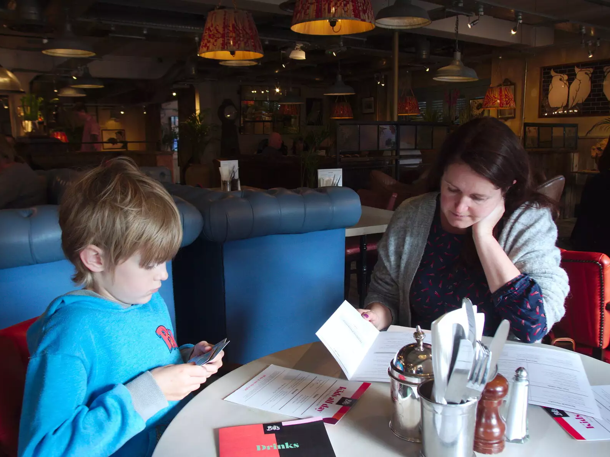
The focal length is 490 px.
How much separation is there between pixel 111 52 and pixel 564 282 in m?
12.6

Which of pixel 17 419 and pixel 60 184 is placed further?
pixel 60 184

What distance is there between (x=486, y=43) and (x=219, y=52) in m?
7.11

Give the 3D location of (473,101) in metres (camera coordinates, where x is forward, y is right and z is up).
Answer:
(11.72, 4.00, 3.03)

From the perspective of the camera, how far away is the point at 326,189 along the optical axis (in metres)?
2.73

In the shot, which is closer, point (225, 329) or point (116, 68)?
point (225, 329)

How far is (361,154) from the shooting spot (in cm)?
712

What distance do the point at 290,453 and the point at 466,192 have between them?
38.2 inches

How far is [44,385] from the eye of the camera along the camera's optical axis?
854 millimetres

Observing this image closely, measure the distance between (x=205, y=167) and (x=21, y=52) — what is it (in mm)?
6177

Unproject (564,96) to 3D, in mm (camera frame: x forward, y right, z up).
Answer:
(8029, 4228, 2158)

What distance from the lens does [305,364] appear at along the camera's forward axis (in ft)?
4.01

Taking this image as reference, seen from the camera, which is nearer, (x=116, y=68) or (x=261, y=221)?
(x=261, y=221)

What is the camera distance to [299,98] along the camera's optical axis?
9.91m

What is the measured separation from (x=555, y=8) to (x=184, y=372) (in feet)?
29.2

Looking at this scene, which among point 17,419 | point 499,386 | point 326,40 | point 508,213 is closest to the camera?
point 499,386

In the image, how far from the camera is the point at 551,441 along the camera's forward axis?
0.87 meters

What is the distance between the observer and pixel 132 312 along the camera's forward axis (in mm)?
1095

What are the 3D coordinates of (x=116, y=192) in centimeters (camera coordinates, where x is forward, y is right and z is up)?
(100, -38, 7)

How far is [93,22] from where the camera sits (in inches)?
262

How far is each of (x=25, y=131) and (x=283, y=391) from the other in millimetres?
13354

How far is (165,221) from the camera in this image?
41.6 inches

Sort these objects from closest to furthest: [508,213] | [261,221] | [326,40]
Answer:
[508,213]
[261,221]
[326,40]
